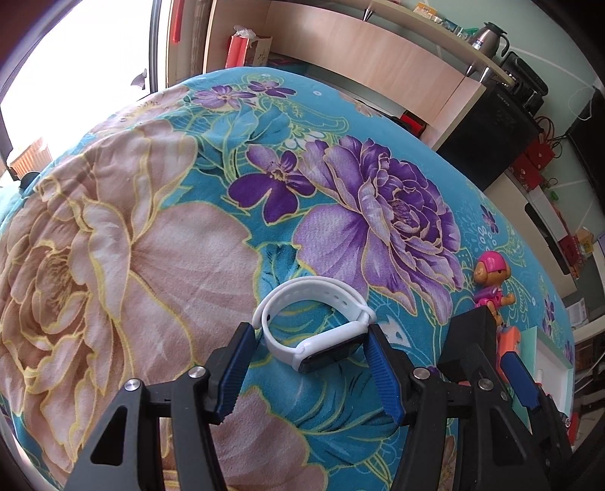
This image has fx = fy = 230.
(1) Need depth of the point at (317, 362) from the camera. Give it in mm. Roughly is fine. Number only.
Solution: 105
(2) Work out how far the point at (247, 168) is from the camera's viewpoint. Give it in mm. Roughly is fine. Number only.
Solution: 162
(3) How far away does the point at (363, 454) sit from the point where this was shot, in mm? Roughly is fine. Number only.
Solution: 103
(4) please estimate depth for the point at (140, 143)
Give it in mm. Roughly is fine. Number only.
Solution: 136
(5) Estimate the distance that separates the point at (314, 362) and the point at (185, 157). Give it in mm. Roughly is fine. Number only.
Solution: 168
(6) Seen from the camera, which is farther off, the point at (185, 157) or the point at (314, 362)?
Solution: point at (185, 157)
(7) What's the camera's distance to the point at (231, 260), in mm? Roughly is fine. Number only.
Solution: 135
